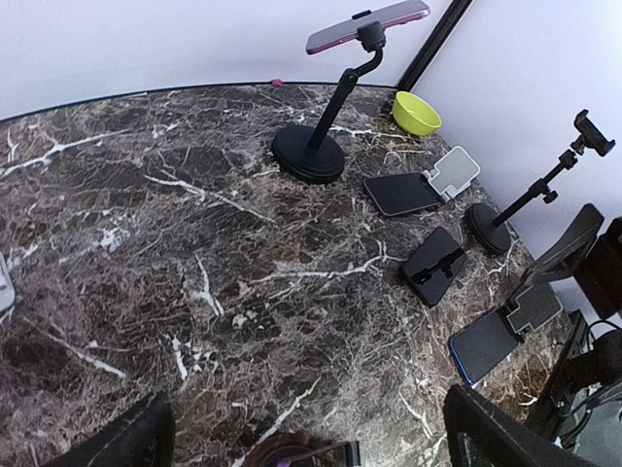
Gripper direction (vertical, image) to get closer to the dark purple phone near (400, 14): up.
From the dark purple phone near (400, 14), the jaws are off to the left as seen in the photo.
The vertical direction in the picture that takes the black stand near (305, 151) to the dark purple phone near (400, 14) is up.
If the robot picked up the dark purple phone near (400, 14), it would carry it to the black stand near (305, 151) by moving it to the left in the frame.
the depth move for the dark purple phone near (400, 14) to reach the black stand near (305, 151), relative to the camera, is farther
